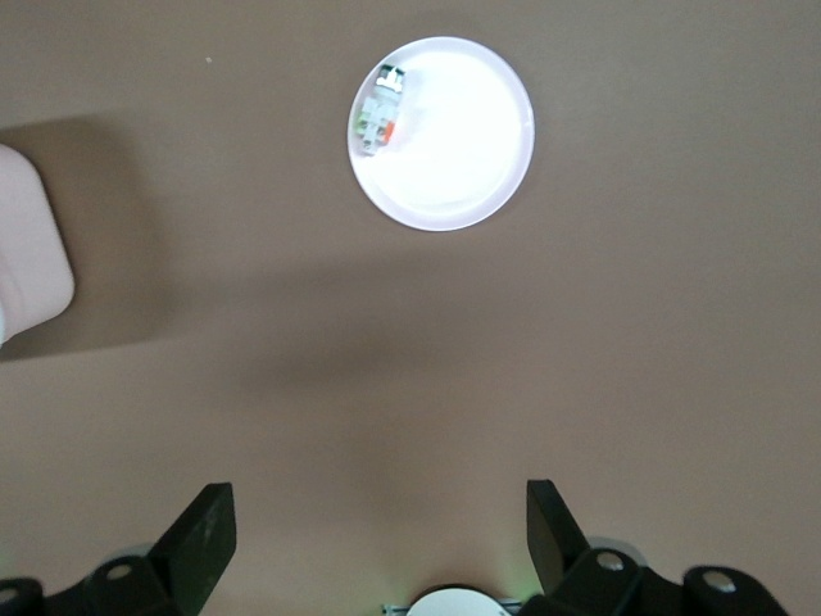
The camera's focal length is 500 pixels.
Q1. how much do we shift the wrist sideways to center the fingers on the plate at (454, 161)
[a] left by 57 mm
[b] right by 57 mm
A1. b

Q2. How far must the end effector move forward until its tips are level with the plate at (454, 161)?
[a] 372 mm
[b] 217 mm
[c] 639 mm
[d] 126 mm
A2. a

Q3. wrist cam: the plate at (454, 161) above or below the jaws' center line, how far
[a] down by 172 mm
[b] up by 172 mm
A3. b

